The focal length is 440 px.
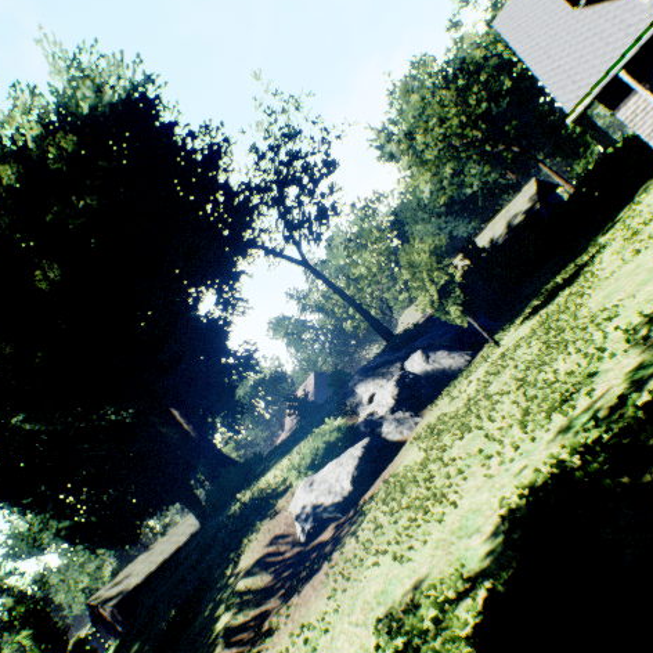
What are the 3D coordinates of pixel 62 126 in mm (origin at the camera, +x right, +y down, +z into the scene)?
(-15319, -11524, 26078)

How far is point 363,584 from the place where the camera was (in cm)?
660

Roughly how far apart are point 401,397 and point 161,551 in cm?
4161

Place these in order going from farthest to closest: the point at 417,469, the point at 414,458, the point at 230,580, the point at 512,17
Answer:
the point at 512,17, the point at 230,580, the point at 414,458, the point at 417,469

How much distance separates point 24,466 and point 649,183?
3349cm

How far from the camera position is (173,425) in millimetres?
29919

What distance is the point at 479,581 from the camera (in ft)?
13.8

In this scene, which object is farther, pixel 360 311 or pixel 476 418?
pixel 360 311

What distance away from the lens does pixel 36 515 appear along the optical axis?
38.2m

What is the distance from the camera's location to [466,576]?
442 centimetres

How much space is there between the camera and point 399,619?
4.81 metres

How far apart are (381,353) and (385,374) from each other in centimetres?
534

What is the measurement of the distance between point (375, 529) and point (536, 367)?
186 inches

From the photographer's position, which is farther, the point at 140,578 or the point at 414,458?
the point at 140,578

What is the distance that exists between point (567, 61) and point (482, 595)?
1225cm

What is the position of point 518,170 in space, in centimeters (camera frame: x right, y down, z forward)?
(3437, -2767, 8284)

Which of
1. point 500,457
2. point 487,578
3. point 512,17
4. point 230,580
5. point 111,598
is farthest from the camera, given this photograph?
point 111,598

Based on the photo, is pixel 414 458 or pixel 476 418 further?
pixel 414 458

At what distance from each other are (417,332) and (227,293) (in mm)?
19355

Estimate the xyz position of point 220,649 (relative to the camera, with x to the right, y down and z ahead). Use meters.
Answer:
(-2.24, 6.87, 8.88)

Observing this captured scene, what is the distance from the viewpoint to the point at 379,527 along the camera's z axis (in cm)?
828

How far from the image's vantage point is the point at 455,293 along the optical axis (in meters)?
15.5

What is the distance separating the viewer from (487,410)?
9.47 meters
